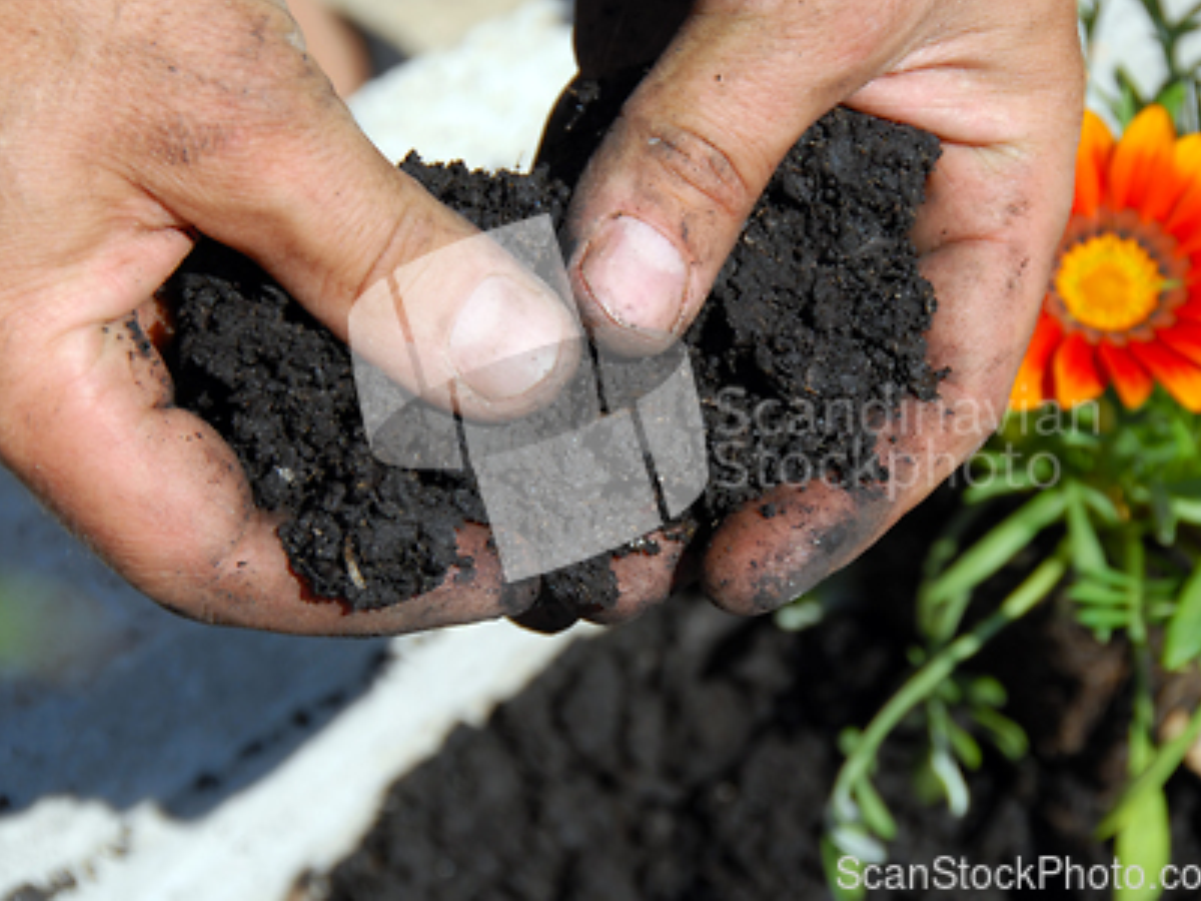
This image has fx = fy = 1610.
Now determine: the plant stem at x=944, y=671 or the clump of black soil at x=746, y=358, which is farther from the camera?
plant stem
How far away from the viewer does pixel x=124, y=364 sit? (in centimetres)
26.6
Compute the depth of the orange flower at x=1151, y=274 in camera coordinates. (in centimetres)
32.1
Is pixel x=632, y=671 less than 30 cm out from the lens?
No
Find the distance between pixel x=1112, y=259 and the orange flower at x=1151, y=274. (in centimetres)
0.9
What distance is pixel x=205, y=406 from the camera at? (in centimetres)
27.7
